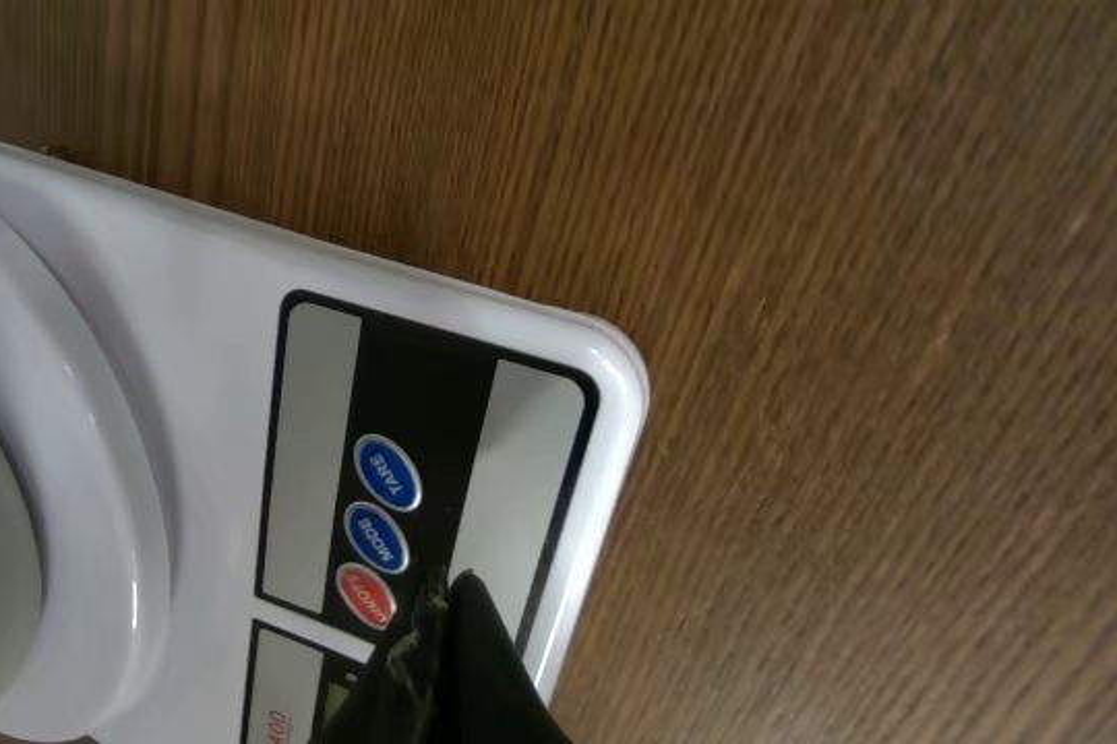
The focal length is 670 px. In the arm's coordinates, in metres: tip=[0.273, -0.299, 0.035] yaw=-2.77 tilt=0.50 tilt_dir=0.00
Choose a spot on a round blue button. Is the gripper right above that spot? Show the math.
Round blue button: pixel (387, 474)
Where the gripper would land: (518, 534)
Error right in the picture ≈ -0.024 m
Error up in the picture ≈ 0.008 m
Picture right, in the arm's axes = (cos(yaw), sin(yaw)) = (cos(-2.77), sin(-2.77)) = (-0.932, -0.363)
Picture up, in the arm's axes = (-sin(yaw), cos(yaw)) = (0.363, -0.932)
Move = error right * picture right + error up * picture up = -0.024 * (-0.932, -0.363) + 0.008 * (0.363, -0.932) = (0.025, 0.001) m
Target = tip + move = (0.273, -0.299) + (0.025, 0.001) = (0.298, -0.298) m
Length of the move = sqrt(0.025^2 + 0.001^2) = 0.025 m
Lined up (within 0.02 m)? 0.025 >= 0.02, so no
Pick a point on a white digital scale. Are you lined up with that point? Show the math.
White digital scale: pixel (305, 424)
Where the gripper would land: (518, 534)
Error right in the picture ≈ -0.040 m
Error up in the picture ≈ 0.016 m
Picture right, in the arm's axes = (cos(yaw), sin(yaw)) = (cos(-2.77), sin(-2.77)) = (-0.932, -0.363)
Picture up, in the arm's axes = (-sin(yaw), cos(yaw)) = (0.363, -0.932)
Move = error right * picture right + error up * picture up = -0.040 * (-0.932, -0.363) + 0.016 * (0.363, -0.932) = (0.043, 0.000) m
Target = tip + move = (0.273, -0.299) + (0.043, 0.000) = (0.316, -0.299) m
Length of the move = sqrt(0.043^2 + 0.000^2) = 0.043 m
Lined up (within 0.02 m)? 0.043 >= 0.02, so no
